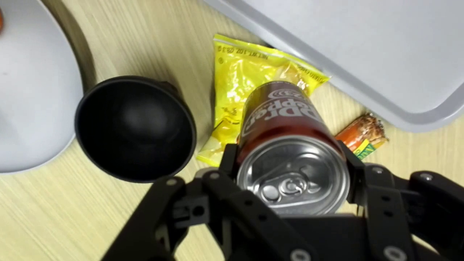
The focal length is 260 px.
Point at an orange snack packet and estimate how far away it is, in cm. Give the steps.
Pixel: (357, 135)
Opposite edges: (351, 121), (374, 150)
Span in the image = sqrt((374 - 351)**2 + (150 - 121)**2) = 37 px
Physical span ~ 4.5 cm
Depth = focal length * physical span / span in the image = 260 * 4.5 / 37 = 31.6 cm
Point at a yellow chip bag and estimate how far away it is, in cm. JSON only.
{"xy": [235, 79], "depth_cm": 28.1}
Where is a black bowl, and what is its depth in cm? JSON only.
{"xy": [136, 127], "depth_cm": 32.0}
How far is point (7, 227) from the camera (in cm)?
40.6
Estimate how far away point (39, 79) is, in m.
0.30
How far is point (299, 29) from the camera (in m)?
0.28
